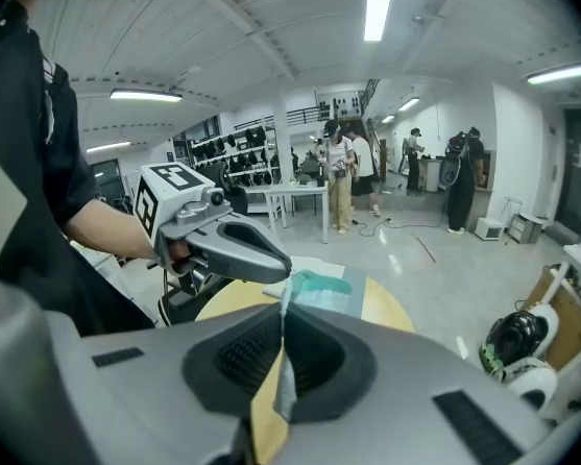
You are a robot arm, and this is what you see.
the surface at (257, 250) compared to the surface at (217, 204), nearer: the surface at (257, 250)
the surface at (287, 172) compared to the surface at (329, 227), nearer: the surface at (329, 227)
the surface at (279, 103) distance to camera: 2.7 metres
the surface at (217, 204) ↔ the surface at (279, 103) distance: 3.6 metres
